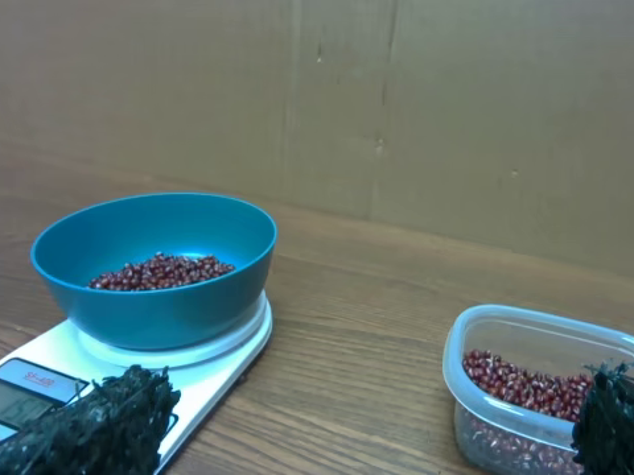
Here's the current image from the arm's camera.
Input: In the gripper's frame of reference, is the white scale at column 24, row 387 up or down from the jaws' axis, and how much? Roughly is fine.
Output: The gripper should go 5 inches down.
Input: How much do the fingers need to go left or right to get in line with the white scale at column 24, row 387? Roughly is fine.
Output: Looks like 9 inches to the left.
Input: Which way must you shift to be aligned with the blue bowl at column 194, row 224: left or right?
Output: Left!
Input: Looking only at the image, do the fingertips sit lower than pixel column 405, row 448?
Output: No.
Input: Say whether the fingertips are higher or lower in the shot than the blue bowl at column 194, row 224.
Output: In the shot, the fingertips appear lower than the blue bowl at column 194, row 224.
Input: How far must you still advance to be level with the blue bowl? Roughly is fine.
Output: Approximately 12 inches.
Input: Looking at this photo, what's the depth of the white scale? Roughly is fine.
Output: The white scale sits about 11 inches away.
